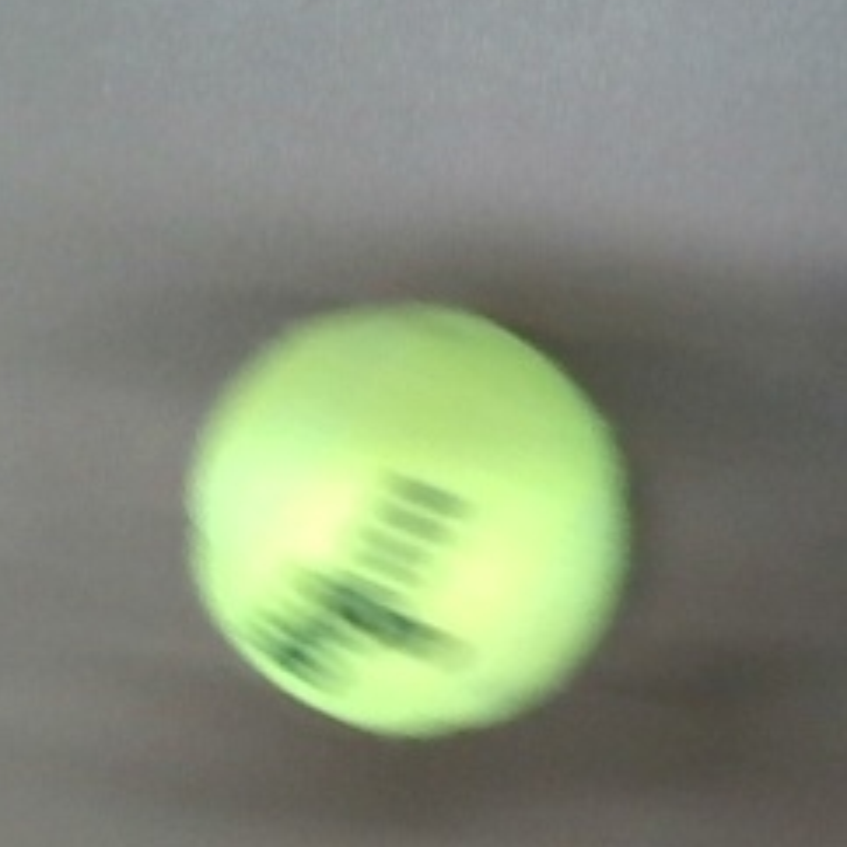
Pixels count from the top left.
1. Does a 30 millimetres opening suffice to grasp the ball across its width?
no
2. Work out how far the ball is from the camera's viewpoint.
182 millimetres
